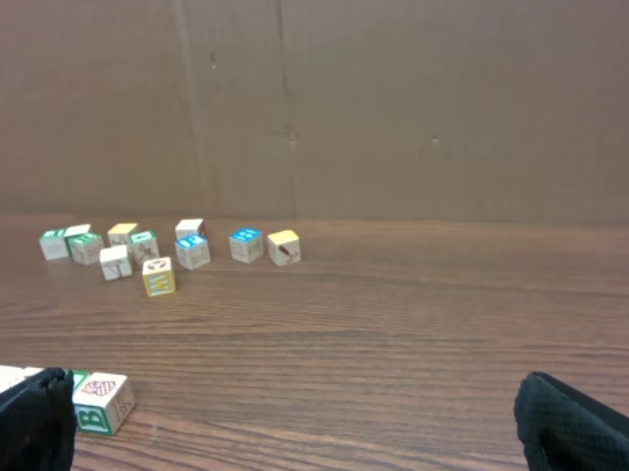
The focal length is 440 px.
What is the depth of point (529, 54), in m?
0.505
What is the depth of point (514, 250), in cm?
52.3
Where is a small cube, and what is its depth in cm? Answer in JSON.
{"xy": [102, 398], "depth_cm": 31.3}
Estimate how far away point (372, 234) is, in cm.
59.1
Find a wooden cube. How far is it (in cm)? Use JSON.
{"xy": [160, 285], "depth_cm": 48.4}
